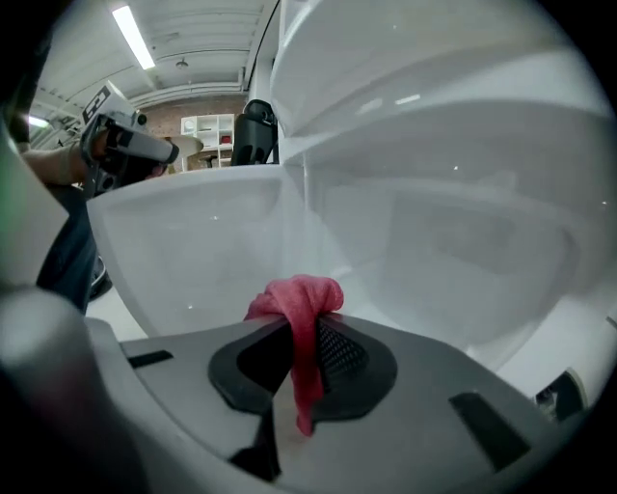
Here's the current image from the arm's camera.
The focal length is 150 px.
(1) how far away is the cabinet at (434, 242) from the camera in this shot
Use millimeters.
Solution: Approximately 196 millimetres.
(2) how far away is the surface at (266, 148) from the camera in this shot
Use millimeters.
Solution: Approximately 1211 millimetres.
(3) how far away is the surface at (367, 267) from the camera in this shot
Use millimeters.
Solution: Approximately 308 millimetres.
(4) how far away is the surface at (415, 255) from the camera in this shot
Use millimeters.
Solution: Approximately 230 millimetres.
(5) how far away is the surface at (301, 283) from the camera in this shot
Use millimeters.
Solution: Approximately 103 millimetres.
